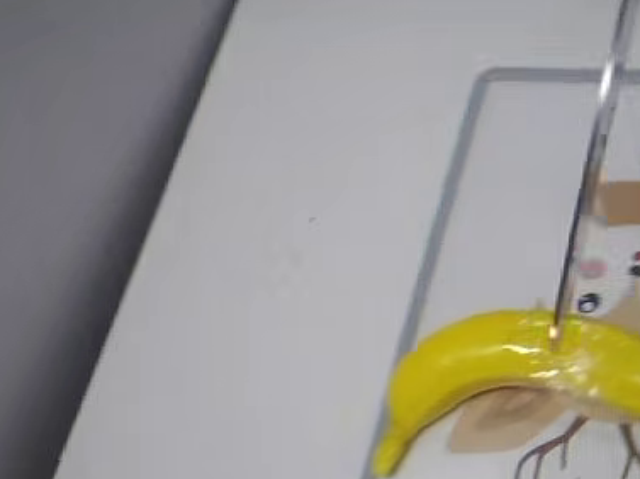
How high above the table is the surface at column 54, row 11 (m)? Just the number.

0.064

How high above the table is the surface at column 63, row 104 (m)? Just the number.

0.038

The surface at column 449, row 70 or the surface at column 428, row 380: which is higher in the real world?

surface at column 428, row 380

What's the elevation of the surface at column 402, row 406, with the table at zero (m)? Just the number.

0.036

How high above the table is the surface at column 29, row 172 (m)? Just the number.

0.042

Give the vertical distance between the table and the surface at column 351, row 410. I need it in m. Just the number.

0.000

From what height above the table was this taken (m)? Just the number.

0.372

